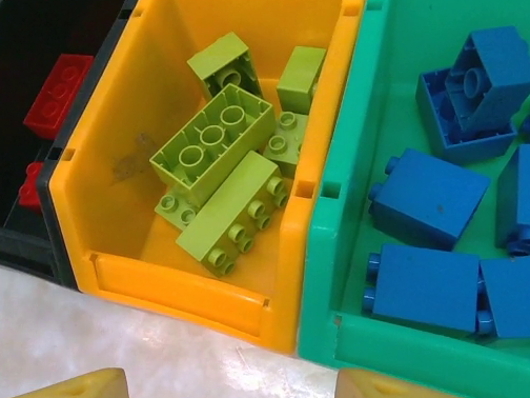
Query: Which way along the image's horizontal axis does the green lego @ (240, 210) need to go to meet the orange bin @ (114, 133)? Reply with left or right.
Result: left
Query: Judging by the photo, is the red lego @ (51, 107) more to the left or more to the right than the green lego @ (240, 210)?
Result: left
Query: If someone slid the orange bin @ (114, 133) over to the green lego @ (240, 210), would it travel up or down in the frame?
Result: down
